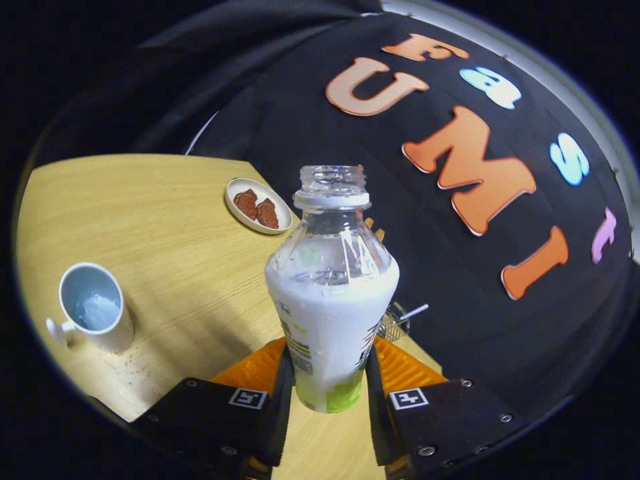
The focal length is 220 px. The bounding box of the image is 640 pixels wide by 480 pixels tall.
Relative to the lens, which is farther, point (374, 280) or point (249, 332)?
point (249, 332)

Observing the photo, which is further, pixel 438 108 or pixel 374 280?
pixel 438 108

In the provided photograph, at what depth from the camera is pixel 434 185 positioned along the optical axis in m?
0.51

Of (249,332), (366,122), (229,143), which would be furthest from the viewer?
(229,143)

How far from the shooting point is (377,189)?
0.59 m

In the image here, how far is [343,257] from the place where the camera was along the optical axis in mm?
79

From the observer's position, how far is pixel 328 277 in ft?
0.25

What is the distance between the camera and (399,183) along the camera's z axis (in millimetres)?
556

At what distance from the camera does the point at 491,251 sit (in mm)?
474

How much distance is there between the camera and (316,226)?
85mm

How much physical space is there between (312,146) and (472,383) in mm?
739

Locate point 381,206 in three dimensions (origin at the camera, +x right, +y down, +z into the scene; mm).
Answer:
(172, -110, 592)

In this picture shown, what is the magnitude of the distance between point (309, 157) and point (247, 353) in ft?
2.11

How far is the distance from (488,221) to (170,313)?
715 millimetres

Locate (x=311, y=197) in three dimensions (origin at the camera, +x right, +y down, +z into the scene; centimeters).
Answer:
(-0.3, -1.8, 8.0)

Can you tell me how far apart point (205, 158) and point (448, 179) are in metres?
0.75

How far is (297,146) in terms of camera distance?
0.68m

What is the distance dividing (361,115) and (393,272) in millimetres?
670

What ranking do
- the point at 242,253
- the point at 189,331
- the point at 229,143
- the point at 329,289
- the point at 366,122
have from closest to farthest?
1. the point at 329,289
2. the point at 189,331
3. the point at 242,253
4. the point at 366,122
5. the point at 229,143

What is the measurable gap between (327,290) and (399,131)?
630 millimetres

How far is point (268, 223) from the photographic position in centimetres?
54.0

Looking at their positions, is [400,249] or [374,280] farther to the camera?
[400,249]

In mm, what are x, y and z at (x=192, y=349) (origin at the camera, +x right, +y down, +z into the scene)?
(-162, 153, 204)
